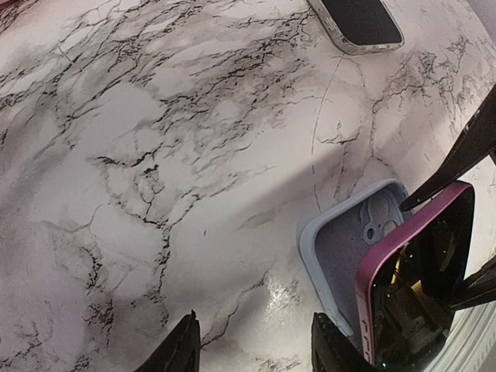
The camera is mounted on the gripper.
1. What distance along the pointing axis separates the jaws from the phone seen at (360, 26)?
I'd say 11.7cm.
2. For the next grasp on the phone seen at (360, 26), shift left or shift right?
Right, that's it.
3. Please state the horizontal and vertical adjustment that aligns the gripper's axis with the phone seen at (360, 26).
You'd move 7.3cm right and 12.9cm up.
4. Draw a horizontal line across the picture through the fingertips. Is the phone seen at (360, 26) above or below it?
The phone seen at (360, 26) appears above the fingertips in the picture.
